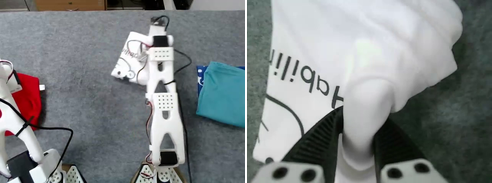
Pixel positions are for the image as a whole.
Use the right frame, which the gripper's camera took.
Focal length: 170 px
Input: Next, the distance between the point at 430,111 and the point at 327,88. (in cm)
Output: 8.8 cm
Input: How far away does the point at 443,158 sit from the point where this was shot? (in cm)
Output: 15.5 cm
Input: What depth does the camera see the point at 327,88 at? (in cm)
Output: 14.4 cm
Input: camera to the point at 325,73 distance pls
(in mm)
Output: 141 mm
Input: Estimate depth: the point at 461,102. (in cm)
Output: 14.3 cm
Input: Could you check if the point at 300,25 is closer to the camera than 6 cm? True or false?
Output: false
